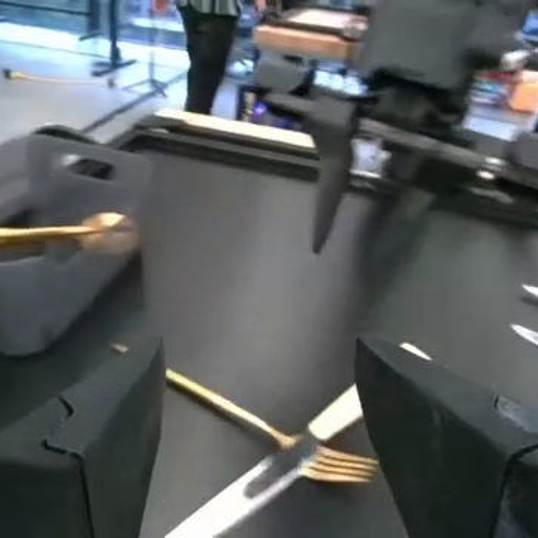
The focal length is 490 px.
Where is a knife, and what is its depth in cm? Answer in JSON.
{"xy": [269, 477], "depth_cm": 26.9}
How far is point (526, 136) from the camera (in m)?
0.243
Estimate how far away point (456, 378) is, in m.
0.081
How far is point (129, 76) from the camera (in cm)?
405.2
